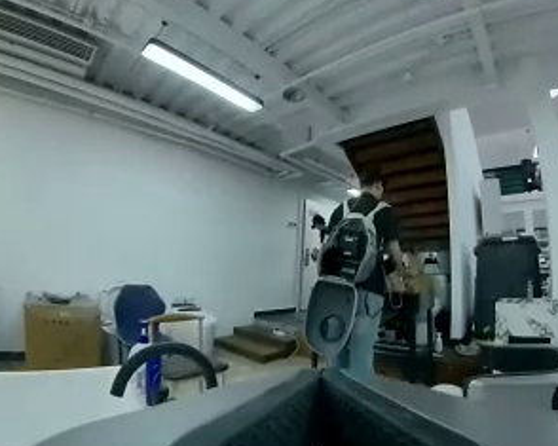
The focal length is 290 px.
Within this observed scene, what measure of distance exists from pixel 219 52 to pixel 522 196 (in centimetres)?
779.5

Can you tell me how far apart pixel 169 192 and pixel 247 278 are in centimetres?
162.7

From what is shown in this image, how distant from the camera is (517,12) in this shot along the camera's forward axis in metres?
1.398

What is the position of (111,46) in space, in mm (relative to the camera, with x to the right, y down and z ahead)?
(-1613, -1627, 2309)

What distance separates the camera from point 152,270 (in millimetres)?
3234

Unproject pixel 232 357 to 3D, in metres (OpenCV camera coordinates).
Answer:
(-0.560, 1.533, 3.114)

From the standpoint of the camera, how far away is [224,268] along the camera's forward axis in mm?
3929

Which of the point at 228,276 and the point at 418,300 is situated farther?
the point at 228,276

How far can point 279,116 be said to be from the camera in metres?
3.470

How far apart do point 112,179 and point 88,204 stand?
0.380 meters

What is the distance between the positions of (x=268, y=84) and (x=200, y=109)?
1.042 m

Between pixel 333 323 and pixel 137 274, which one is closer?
pixel 333 323

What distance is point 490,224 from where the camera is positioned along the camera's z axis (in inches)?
122.55

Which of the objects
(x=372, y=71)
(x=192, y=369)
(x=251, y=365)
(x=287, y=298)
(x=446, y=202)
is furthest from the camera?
(x=287, y=298)

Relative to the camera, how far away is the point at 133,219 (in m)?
3.129

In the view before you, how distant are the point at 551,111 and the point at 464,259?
62.32 inches

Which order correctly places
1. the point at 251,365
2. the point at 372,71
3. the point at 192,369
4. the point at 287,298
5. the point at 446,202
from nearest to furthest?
the point at 192,369 → the point at 372,71 → the point at 251,365 → the point at 446,202 → the point at 287,298

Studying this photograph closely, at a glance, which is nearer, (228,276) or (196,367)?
(196,367)

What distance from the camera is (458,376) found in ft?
6.256

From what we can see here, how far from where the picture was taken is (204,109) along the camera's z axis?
3426mm

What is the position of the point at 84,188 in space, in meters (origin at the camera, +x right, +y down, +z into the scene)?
(-2.029, -0.353, 2.760)

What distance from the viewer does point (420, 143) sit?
10.453 feet

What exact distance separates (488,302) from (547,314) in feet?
2.851
